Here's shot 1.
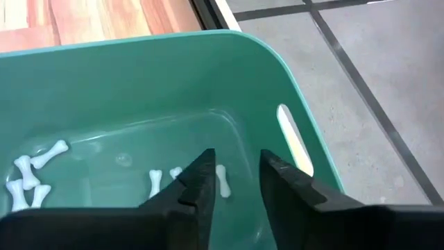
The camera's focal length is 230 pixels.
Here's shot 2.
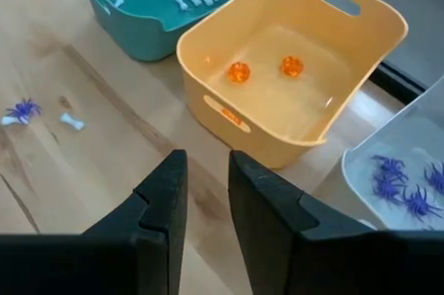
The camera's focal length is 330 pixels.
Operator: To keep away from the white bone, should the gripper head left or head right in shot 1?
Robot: right
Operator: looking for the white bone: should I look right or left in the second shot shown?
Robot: left
